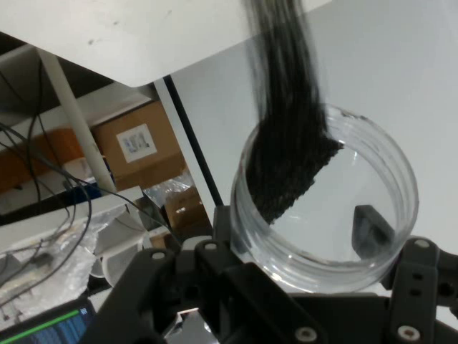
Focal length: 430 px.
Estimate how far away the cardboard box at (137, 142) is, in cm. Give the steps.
Actual span ≈ 22.9 cm
Edges: (126, 115), (155, 184)
Span in the image = √((155 - 126)² + (184 - 115)²) = 75 px
Depth = focal length × actual span / span in the image = 430 × 22.9 / 75 = 131.3 cm
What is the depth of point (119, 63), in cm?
64.9
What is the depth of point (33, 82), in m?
1.31
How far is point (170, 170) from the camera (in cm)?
130.8
